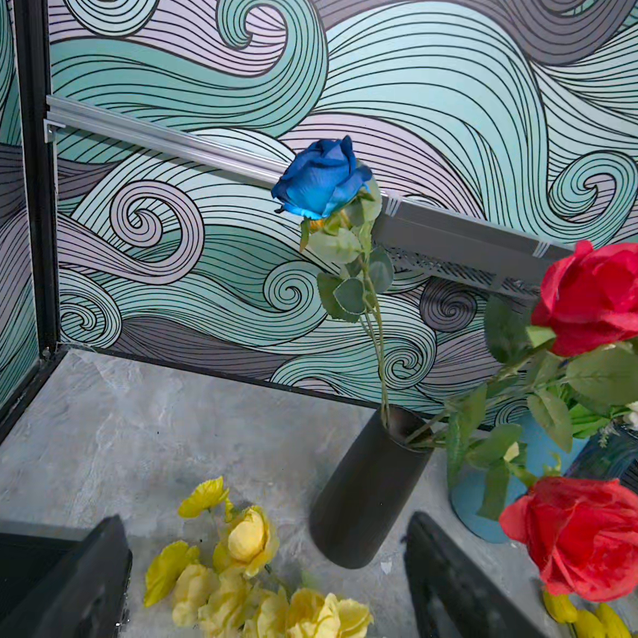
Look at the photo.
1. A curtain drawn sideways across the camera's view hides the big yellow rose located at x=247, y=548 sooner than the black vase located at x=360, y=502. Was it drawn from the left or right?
Left.
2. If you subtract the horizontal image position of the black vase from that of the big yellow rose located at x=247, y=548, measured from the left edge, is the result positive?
No.
